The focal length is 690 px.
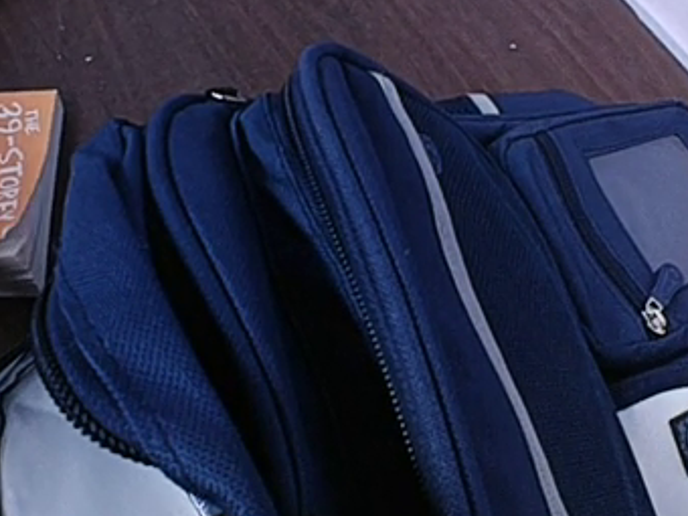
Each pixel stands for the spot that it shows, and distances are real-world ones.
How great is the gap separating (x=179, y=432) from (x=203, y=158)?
0.055 meters

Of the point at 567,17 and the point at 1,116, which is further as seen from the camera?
the point at 567,17

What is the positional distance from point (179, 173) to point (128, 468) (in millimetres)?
227

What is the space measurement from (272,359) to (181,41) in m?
0.391

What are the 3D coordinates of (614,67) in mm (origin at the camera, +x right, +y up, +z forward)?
(212, 141, 491)

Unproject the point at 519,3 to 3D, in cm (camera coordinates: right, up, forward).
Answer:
(14.2, 19.6, 50.4)

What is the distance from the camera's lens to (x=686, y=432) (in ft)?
0.882

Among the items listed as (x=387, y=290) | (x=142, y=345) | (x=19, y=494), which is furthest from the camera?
(x=19, y=494)

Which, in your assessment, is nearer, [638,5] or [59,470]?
[59,470]

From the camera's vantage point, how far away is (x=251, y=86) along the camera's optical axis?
17.17 inches

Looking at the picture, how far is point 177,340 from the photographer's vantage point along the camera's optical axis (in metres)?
0.096

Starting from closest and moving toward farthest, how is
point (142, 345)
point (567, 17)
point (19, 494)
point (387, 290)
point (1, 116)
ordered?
point (142, 345) < point (387, 290) < point (19, 494) < point (1, 116) < point (567, 17)

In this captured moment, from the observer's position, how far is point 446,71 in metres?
0.462

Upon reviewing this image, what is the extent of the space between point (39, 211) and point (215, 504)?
0.320 meters

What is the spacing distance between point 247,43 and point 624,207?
0.273 meters

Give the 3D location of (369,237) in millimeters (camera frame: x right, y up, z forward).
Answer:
(4, 4, 123)

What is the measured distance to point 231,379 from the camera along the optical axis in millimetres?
101

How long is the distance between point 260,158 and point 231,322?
42mm

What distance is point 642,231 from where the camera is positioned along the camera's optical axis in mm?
306

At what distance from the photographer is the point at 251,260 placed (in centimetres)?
11.2

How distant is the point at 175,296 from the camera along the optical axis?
0.358 feet

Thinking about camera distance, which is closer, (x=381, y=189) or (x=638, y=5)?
(x=381, y=189)

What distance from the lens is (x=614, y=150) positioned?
328 millimetres
